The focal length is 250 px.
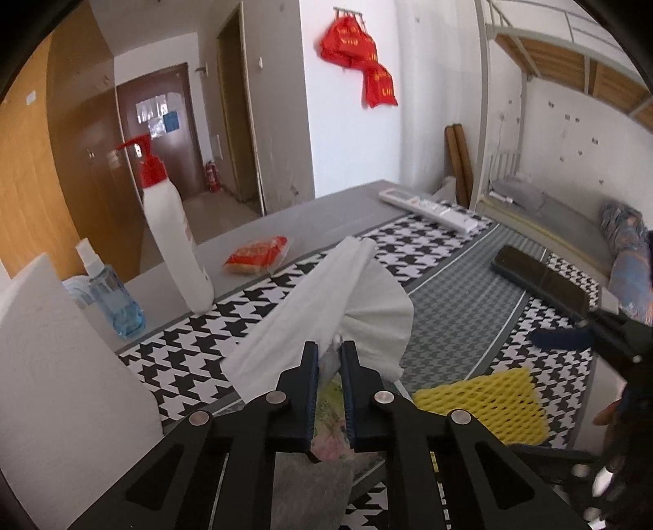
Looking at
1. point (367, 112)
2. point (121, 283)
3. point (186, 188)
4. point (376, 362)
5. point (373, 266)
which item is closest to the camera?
point (376, 362)

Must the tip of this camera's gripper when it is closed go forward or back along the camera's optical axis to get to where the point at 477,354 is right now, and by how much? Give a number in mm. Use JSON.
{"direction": "forward", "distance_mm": 63}

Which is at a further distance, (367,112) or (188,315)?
(367,112)

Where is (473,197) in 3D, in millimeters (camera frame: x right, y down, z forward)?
(828, -492, 1202)

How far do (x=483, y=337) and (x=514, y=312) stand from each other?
6.4 cm

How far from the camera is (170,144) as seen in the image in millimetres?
2532

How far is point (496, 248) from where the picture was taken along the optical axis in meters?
0.323

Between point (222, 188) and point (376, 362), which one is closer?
point (376, 362)

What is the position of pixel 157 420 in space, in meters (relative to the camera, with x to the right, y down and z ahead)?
(-0.144, 0.116, 0.152)

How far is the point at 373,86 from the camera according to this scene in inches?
42.27

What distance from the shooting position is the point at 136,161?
2340 millimetres

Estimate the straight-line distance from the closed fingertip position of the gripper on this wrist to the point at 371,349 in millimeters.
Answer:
25

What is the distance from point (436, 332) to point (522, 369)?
0.302ft

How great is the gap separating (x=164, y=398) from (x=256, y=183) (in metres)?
2.729

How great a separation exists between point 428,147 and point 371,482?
212.7cm

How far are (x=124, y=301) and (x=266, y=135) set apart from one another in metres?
1.670

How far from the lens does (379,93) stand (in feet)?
3.608

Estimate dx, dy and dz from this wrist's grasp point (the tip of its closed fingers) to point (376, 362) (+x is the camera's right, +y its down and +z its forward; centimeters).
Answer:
(2.7, 0.9, 0.2)

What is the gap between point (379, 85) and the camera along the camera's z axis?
41.92 inches

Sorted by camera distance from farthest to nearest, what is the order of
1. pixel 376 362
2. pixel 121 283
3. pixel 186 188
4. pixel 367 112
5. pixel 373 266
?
pixel 186 188 > pixel 367 112 > pixel 121 283 > pixel 373 266 > pixel 376 362

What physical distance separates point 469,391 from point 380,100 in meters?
1.504

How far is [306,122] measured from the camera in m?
1.104

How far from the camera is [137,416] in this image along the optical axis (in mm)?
124

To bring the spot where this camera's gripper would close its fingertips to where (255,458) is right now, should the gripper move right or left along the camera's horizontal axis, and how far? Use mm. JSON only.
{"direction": "left", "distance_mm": 19}

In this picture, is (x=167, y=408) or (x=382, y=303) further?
(x=167, y=408)

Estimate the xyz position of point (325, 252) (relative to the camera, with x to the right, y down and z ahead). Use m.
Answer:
(-0.003, -0.040, 0.332)

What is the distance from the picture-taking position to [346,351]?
108 mm
